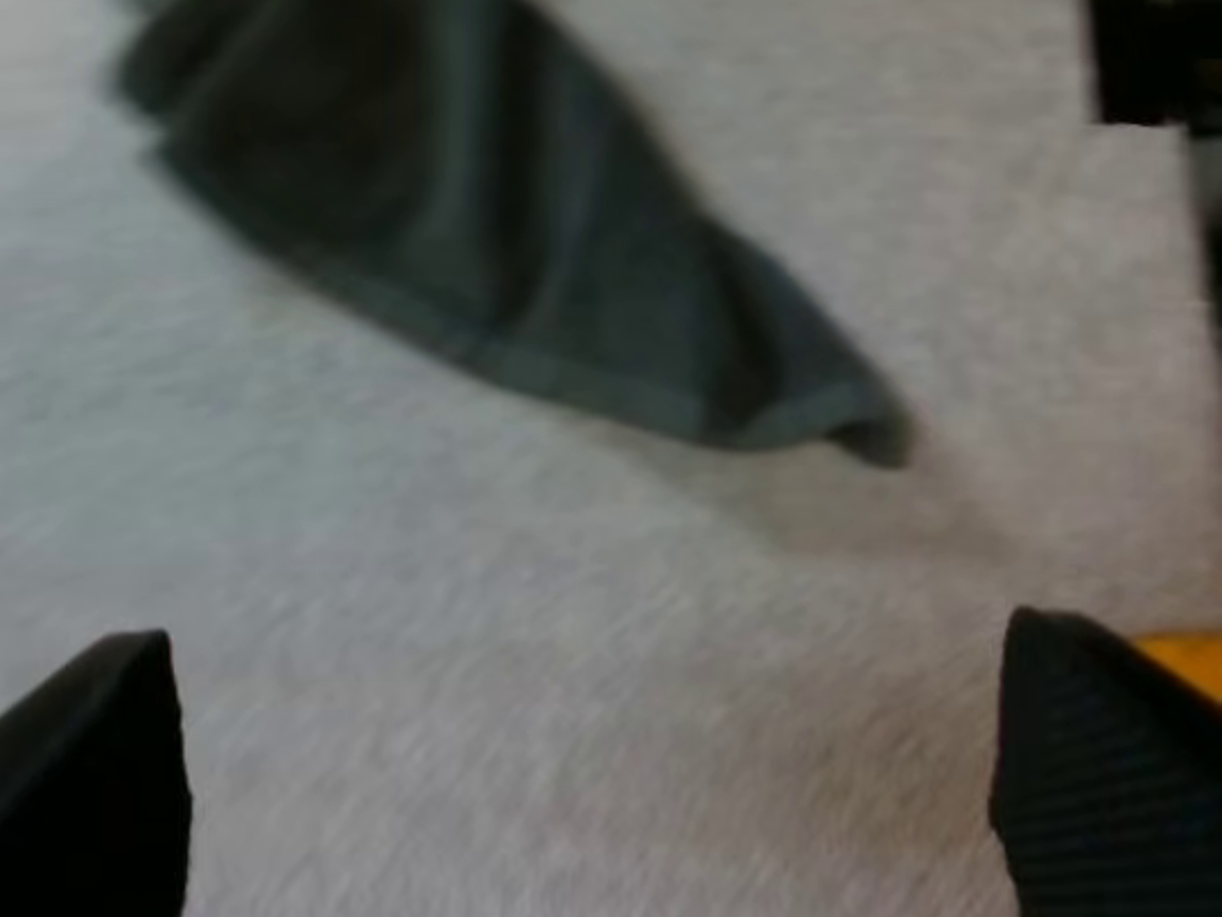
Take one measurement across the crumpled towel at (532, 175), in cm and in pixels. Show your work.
Real size ~ 10.8 cm
Edge pixels: (365, 318), (627, 95)
Apparent size = sqrt((627 - 365)**2 + (318 - 95)**2) = 344 px
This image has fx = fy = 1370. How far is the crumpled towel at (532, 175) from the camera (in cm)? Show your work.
Distance from the camera = focal length * real size / apparent size = 1370 * 10.8 / 344 = 43.0 cm
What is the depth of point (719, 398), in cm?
39.8
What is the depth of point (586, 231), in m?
0.421
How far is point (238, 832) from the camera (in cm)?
37.0
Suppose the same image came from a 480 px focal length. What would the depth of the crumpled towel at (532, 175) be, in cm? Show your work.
Distance from the camera = focal length * real size / apparent size = 480 * 10.8 / 344 = 15.1 cm
